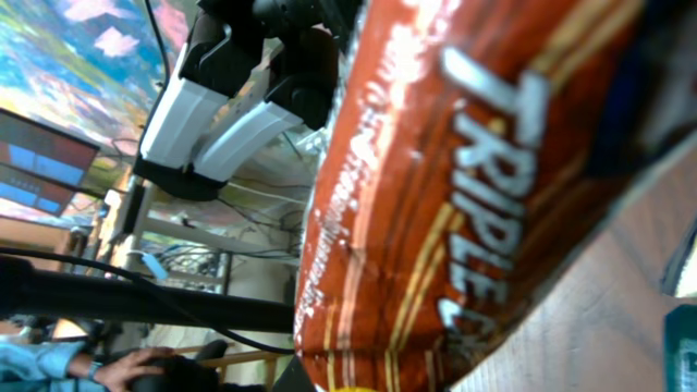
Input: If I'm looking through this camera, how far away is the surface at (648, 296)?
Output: About 22.7 cm.
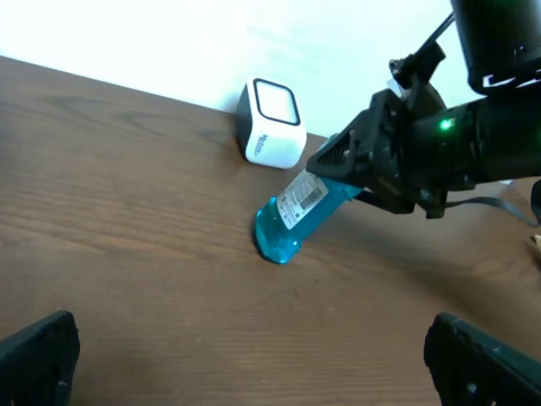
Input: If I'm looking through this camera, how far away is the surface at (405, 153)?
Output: About 27.3 cm.
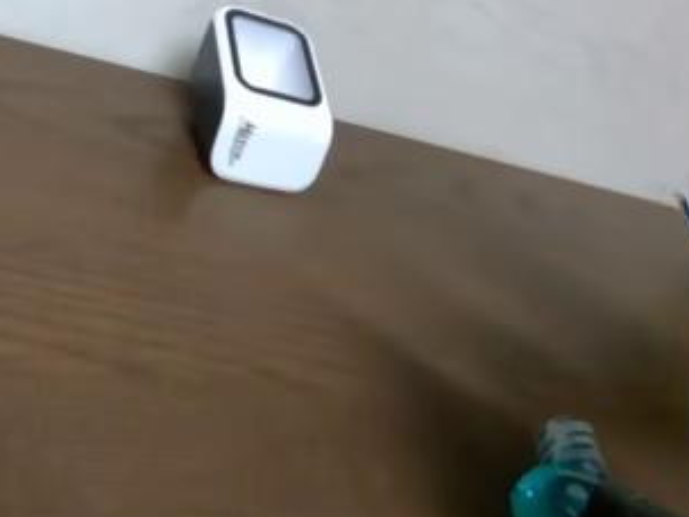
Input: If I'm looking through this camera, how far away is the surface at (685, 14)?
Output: About 80.7 cm.
